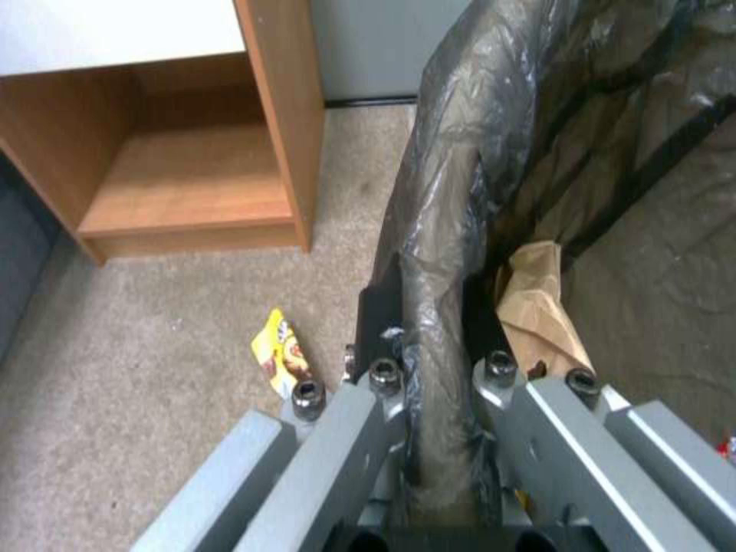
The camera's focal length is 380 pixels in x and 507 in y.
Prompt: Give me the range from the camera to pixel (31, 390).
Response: Maybe 56.5 cm.

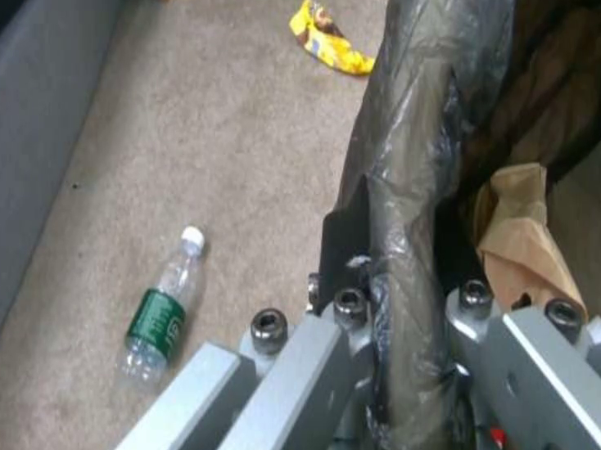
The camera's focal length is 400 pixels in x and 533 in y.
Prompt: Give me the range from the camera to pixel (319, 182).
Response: Maybe 63.9 cm.

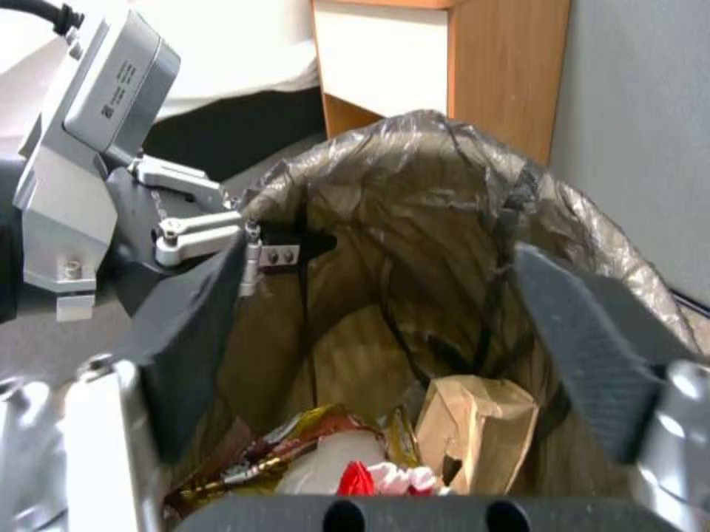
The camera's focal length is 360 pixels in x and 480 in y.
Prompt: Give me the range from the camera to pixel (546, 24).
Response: Maybe 60.9 cm.

